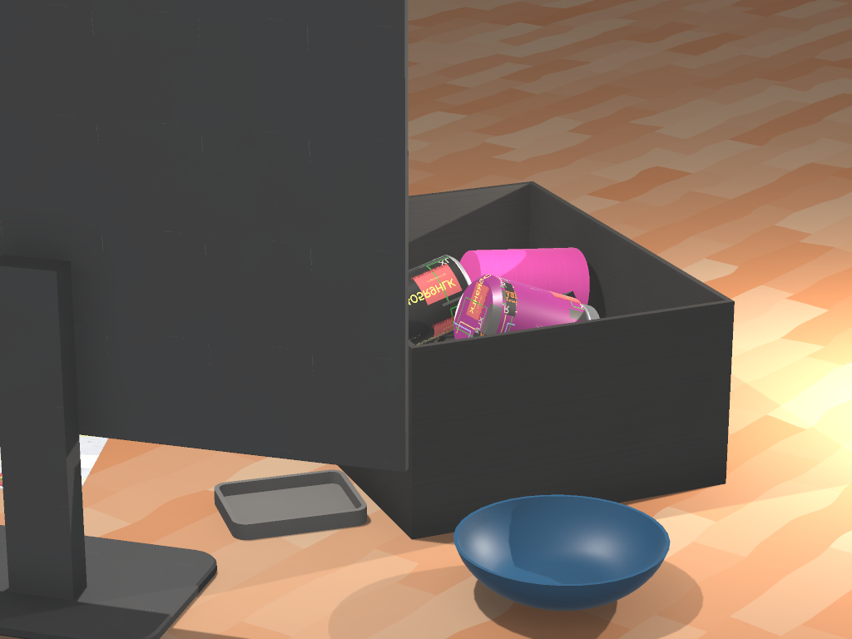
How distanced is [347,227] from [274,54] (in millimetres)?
135

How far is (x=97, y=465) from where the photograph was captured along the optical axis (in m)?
2.127

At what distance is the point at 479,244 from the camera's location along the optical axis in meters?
2.372

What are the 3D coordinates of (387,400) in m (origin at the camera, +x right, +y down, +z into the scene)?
(-0.028, 0.060, 1.746)

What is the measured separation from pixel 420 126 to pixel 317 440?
1.509 m

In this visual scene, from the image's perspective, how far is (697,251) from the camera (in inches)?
107.01

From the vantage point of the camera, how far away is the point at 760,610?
1.857 metres

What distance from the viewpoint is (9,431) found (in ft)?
5.956

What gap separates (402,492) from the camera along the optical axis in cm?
198.6

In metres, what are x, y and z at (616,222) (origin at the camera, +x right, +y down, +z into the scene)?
(0.226, -0.115, 2.824)

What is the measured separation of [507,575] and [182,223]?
1.316ft

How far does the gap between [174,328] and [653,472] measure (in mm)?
492

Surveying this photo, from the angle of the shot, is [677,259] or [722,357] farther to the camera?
[677,259]

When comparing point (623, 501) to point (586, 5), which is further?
point (586, 5)

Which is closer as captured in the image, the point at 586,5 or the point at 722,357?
the point at 722,357

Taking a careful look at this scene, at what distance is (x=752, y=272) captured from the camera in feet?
8.685

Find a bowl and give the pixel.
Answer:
(561,550)

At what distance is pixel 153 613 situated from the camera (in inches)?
71.96
